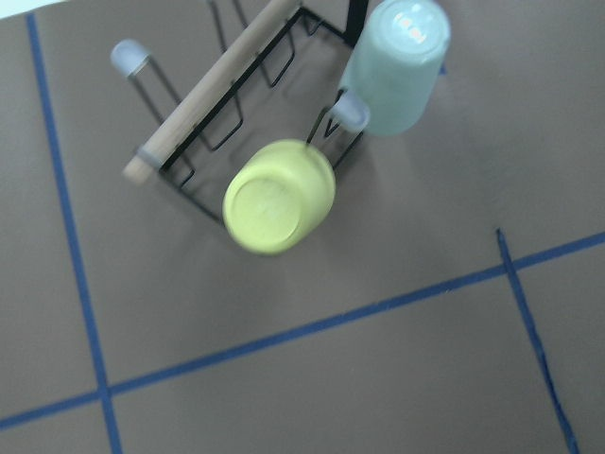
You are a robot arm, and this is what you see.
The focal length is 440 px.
Is point <545, 154> nearer to the point the photo was taken from than the wooden rod at pixel <212, 95>? (Y/N)
=> N
For point <255, 194> and point <67, 297>, which is farther from the camera?
=> Point <67, 297>
Compute the depth of point <254, 141> in camera coordinates.
=> 18 in
What distance separates point <67, 297> from the wooden rod at pixel <212, 95>?
=> 11 in
Guess how far point <143, 315> is from the lens.
=> 17 in
